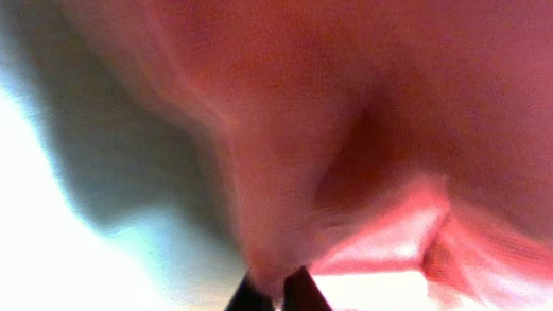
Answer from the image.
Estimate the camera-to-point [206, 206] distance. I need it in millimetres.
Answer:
The camera is 97 millimeters from point [206, 206].
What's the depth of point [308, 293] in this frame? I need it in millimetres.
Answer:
Maybe 70 millimeters.
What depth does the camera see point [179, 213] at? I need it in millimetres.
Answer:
Roughly 96 millimeters.
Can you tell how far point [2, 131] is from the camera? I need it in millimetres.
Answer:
About 68 millimeters from the camera.
